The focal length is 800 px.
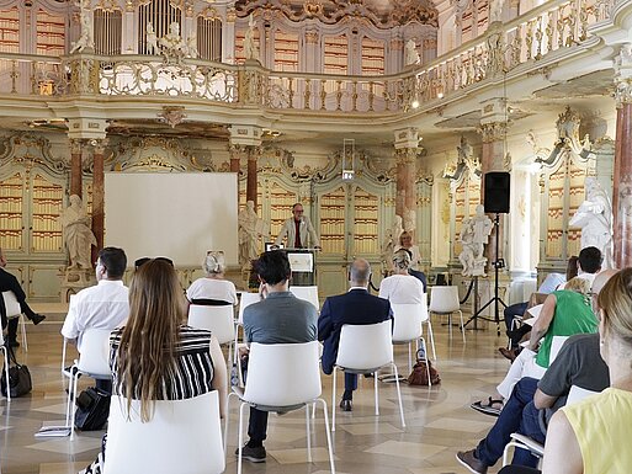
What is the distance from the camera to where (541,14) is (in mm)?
11290

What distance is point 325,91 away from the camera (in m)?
17.0

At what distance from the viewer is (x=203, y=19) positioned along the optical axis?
16.1 meters

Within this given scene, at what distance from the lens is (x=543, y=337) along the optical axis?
4817mm

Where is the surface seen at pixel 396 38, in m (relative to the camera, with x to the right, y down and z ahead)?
(1.86, -4.60, 18.51)

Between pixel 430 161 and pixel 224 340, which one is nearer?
pixel 224 340

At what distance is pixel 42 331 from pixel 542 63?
8335mm

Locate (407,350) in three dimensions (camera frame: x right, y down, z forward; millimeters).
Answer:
(1173, 1459, 10282)

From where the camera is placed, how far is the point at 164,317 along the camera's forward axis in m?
3.01

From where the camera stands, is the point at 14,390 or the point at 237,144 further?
the point at 237,144

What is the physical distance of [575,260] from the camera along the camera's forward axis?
7517 mm

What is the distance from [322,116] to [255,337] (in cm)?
1171

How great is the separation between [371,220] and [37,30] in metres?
8.48

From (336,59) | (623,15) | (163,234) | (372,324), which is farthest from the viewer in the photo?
(336,59)

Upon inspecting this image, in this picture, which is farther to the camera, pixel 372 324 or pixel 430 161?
pixel 430 161

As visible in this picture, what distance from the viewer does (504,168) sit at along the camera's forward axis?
14.0 meters

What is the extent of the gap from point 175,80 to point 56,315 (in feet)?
16.6

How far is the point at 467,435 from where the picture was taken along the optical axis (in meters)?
5.82

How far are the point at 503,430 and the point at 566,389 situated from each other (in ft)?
3.40

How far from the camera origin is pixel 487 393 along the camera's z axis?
7446 millimetres

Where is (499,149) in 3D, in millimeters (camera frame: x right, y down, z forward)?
(2996, -1428, 13068)

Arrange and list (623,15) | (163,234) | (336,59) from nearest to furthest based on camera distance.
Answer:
(623,15), (163,234), (336,59)

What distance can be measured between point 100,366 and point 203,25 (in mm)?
12126
